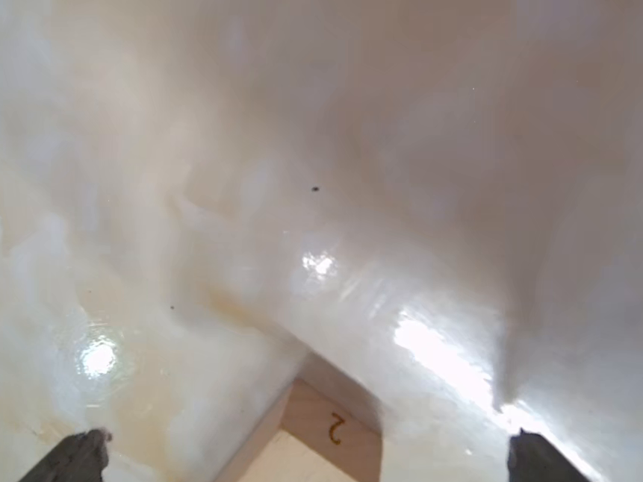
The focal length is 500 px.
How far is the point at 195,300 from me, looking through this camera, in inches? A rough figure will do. 5
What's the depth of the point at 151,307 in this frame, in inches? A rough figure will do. 5
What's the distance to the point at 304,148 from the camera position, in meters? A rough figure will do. 0.09
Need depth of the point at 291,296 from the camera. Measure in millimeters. 109
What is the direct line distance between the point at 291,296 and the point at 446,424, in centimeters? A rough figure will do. 4
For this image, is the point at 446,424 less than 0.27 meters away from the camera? Yes
